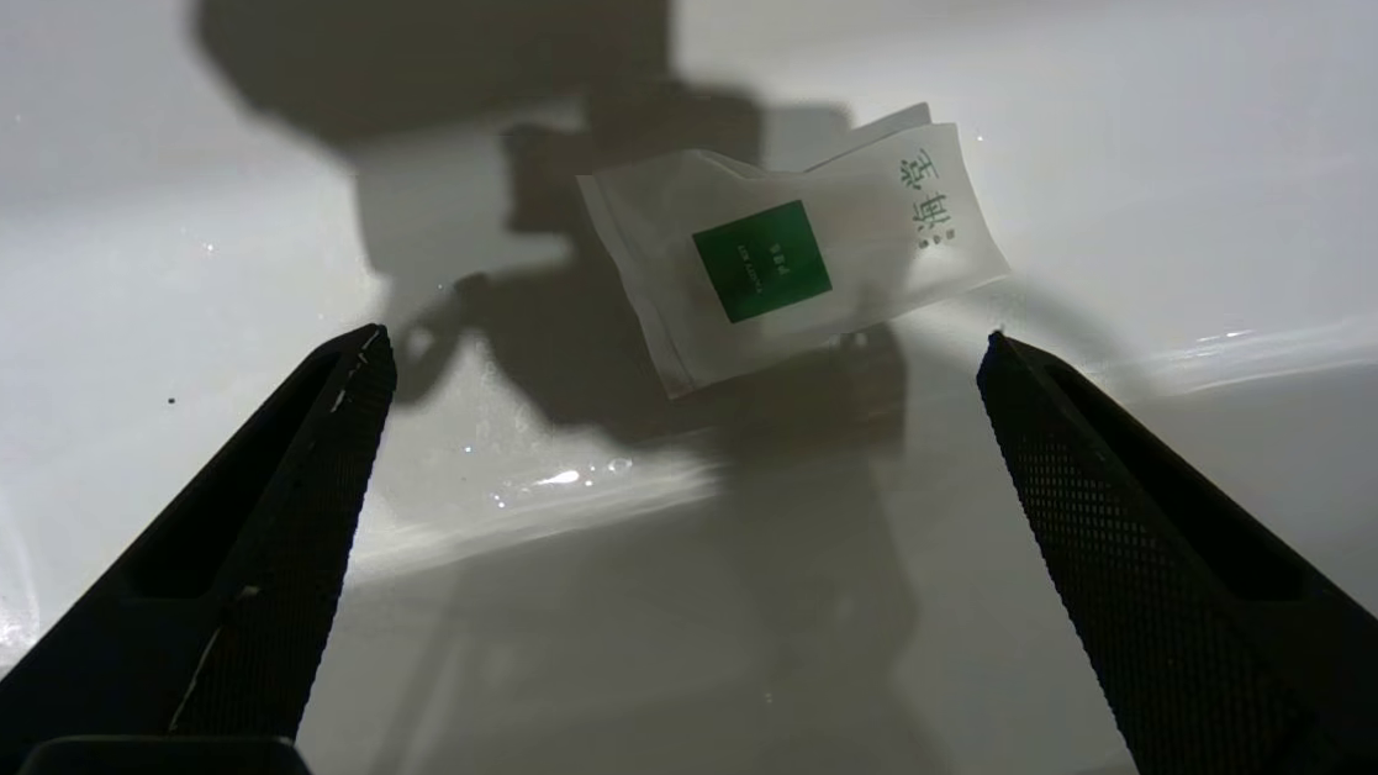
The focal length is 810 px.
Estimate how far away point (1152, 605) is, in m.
0.082
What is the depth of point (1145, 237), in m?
0.225
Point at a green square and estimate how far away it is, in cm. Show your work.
Location: (760, 254)
Opposite edges: (711, 279), (816, 244)
Span in pixels = sqrt((816 - 711)^2 + (279 - 244)^2) = 111 px
True span: about 2.7 cm
Distance = focal length * true span / span in pixels = 810 * 2.7 / 111 = 19.7 cm
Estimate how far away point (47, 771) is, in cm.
5.4
